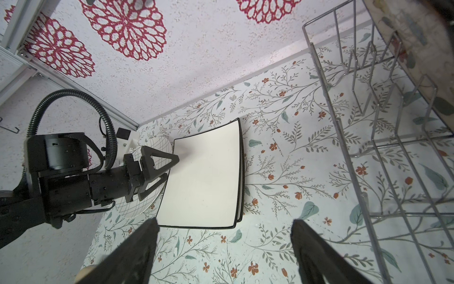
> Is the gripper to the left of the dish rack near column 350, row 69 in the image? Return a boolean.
true
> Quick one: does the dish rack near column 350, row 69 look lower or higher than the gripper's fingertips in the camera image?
The dish rack near column 350, row 69 is higher in the camera image.
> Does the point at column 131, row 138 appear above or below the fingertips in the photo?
In the photo, the point at column 131, row 138 is above the fingertips.
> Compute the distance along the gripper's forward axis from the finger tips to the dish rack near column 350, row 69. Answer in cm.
28.0 cm more.
